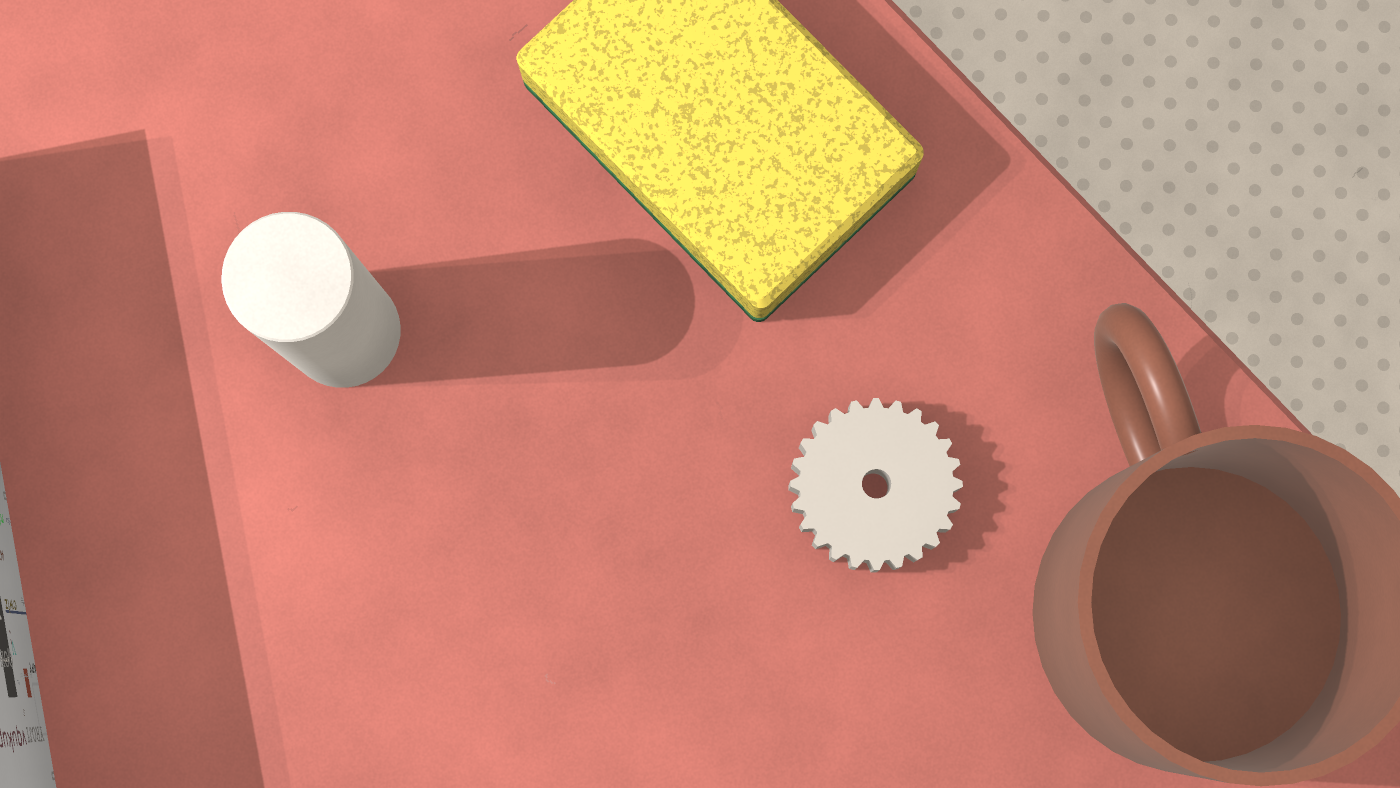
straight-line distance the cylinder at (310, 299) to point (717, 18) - 5.3 inches
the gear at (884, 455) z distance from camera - 24.5 inches
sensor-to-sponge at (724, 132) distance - 24.3 inches
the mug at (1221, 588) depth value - 24.7 inches
